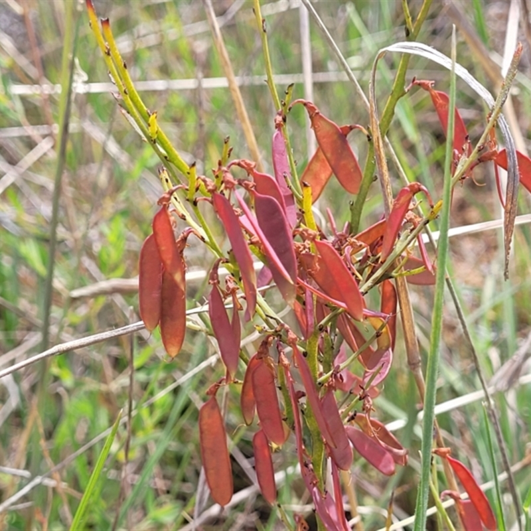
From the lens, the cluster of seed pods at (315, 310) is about 26.8 cm away.
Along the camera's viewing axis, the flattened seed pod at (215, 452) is 26.9 cm out.
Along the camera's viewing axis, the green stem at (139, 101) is 24.1 cm out.
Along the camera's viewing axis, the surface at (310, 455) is 28.5 cm out.
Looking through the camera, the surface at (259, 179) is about 24.7 cm away.
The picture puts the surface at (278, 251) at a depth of 23.4 cm.
